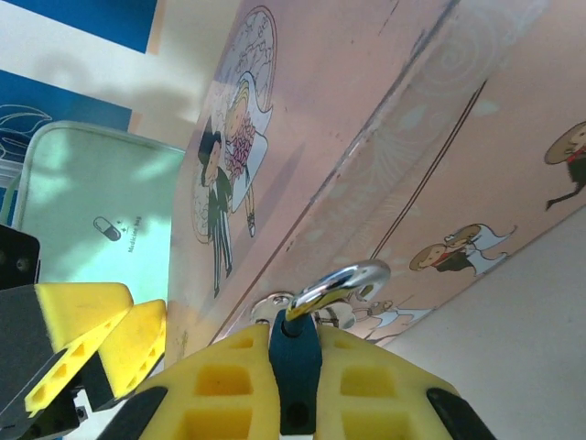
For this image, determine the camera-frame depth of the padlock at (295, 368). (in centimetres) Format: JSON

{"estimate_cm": 7.5}

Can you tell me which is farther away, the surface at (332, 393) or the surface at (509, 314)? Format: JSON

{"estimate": "surface at (509, 314)"}

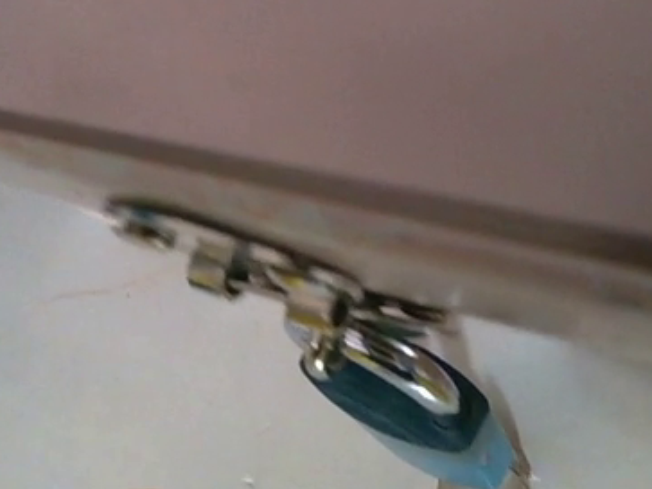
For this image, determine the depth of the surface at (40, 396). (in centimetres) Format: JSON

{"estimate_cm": 16.9}

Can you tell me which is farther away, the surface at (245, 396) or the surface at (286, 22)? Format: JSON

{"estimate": "surface at (245, 396)"}

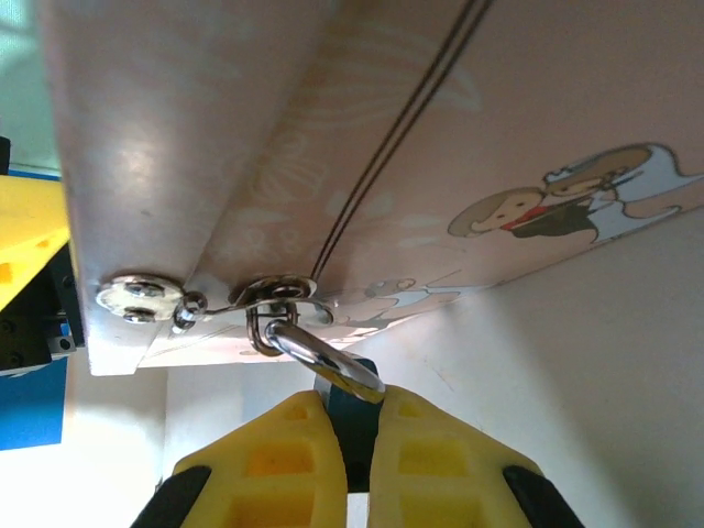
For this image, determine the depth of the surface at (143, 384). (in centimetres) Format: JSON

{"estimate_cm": 62.8}

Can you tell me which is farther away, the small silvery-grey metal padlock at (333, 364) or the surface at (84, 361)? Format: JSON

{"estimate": "surface at (84, 361)"}

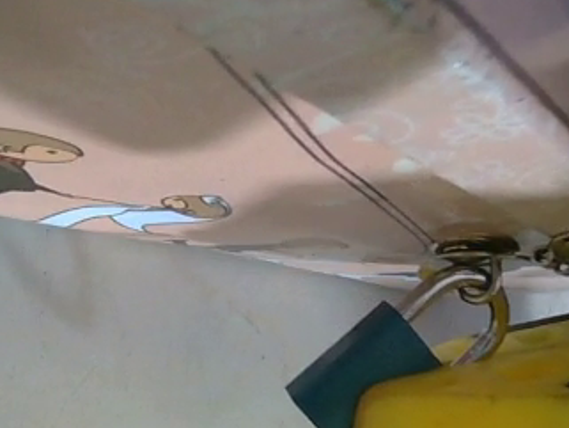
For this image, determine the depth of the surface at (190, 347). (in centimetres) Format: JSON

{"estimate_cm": 14.6}

